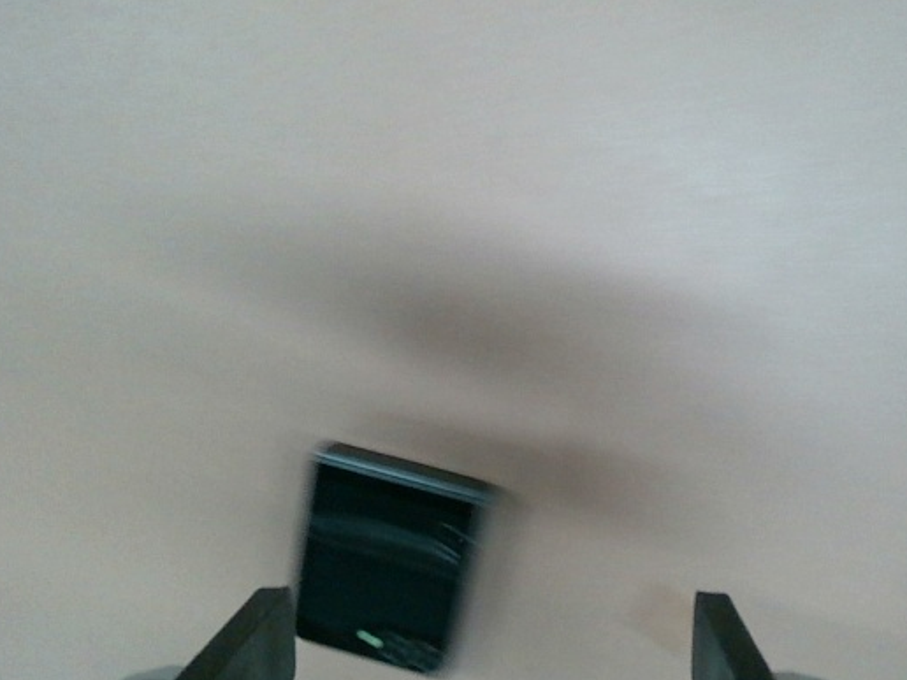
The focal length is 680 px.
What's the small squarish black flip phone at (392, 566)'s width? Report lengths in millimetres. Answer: 69 millimetres
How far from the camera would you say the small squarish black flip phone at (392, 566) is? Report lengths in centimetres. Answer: 27.1 centimetres
